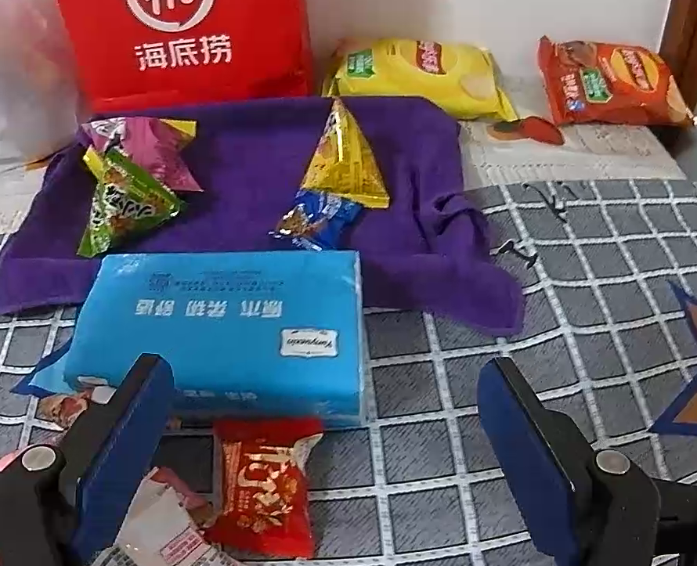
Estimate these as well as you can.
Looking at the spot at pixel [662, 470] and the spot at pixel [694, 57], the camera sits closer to the spot at pixel [662, 470].
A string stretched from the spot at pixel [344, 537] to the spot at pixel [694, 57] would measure 633 millimeters.
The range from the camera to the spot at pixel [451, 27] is 476 millimeters.
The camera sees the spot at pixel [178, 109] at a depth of 415 millimeters.
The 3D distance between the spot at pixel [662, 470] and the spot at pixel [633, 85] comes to 410 millimeters.
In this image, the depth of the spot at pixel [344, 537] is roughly 218 millimeters.
